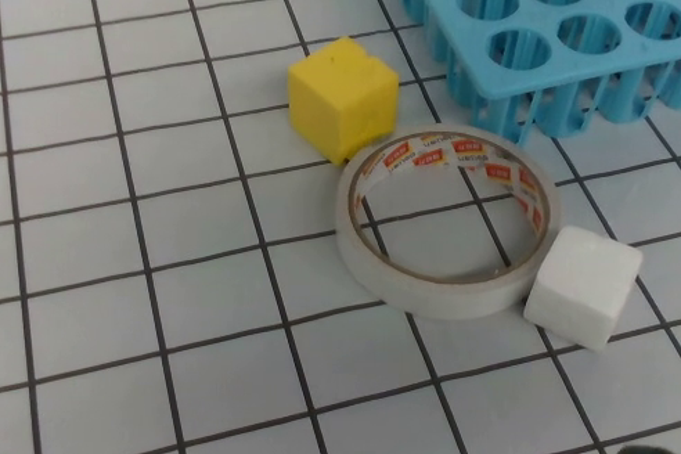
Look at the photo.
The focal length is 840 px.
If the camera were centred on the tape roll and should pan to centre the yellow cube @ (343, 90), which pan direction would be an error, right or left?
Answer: right
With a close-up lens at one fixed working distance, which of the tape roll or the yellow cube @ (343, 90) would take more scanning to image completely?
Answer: the tape roll
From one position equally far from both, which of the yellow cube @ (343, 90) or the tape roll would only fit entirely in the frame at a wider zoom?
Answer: the tape roll
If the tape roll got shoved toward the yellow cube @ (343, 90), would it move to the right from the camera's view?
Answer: no
